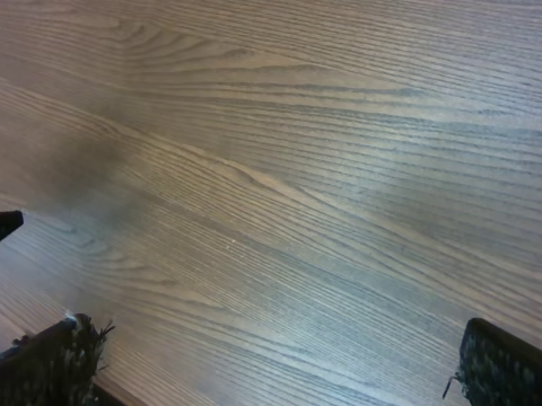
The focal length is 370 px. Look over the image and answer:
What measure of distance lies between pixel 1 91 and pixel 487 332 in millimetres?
688

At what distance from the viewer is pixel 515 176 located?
0.973 feet

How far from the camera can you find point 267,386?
1.353 ft

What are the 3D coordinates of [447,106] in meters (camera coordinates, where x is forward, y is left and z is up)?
(0.314, -0.155, 0.085)

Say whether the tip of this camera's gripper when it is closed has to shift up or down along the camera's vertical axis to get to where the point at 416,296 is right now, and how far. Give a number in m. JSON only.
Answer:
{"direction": "down", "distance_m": 0.053}

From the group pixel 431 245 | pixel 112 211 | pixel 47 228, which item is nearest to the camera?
pixel 431 245

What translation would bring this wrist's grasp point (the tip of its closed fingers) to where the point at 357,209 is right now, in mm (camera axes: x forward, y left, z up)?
(259, -81, 28)

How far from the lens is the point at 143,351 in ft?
1.589

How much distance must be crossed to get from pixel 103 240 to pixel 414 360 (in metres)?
0.405

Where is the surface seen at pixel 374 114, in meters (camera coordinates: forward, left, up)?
(0.340, -0.097, 0.083)

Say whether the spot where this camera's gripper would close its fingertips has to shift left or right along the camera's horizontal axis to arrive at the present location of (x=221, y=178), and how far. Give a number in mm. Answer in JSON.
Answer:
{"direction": "left", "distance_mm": 58}

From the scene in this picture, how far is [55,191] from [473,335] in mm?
567

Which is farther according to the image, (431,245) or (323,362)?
(323,362)

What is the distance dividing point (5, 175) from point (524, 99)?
0.679 m

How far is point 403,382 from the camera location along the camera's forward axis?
34.9 cm

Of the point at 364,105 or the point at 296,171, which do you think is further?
the point at 296,171

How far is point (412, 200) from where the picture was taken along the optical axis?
0.332 m

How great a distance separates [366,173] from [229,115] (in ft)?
0.530

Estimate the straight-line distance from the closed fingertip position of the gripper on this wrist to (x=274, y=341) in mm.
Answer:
330

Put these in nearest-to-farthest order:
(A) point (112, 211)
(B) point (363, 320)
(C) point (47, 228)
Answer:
1. (B) point (363, 320)
2. (A) point (112, 211)
3. (C) point (47, 228)

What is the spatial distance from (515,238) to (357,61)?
0.691 feet

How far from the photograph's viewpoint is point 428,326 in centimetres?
33.5

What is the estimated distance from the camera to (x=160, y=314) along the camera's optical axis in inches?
18.38

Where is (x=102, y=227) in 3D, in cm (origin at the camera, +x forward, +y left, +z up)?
(49.6, 22.4, -3.2)

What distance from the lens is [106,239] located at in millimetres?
495

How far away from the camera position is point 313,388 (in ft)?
1.277
